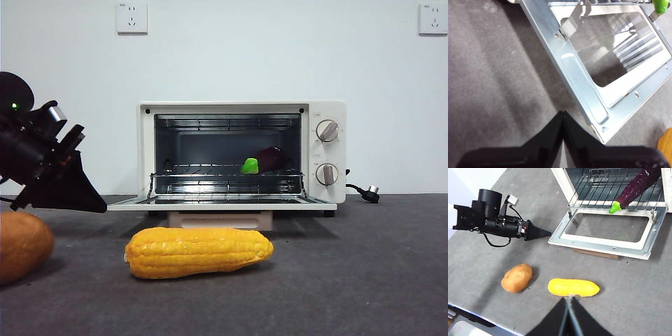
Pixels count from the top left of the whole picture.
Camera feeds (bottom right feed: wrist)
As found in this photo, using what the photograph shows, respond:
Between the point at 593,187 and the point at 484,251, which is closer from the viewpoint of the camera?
the point at 593,187

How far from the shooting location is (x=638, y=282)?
0.520m

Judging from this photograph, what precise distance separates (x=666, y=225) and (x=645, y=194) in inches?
3.76

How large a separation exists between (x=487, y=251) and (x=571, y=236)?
34.8 cm

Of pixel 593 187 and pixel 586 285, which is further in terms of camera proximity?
pixel 593 187

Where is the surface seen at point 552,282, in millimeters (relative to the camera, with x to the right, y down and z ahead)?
(-17, 77, 572)

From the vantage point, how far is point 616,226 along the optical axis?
2.140 ft

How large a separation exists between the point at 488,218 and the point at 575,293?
0.311 metres

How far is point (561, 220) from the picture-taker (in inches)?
27.75

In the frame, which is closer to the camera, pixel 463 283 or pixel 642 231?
pixel 642 231

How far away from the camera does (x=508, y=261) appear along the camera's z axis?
757 millimetres

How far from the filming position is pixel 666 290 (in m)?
0.481

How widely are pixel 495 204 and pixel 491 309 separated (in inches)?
11.63

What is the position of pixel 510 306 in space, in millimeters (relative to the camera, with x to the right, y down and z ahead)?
(-135, 152, 637)

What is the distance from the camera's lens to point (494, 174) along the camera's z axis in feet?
4.482

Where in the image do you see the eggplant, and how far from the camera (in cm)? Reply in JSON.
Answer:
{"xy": [636, 185], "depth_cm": 54.3}

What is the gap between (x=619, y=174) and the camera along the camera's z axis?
702 mm

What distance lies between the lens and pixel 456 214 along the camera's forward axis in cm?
56.5
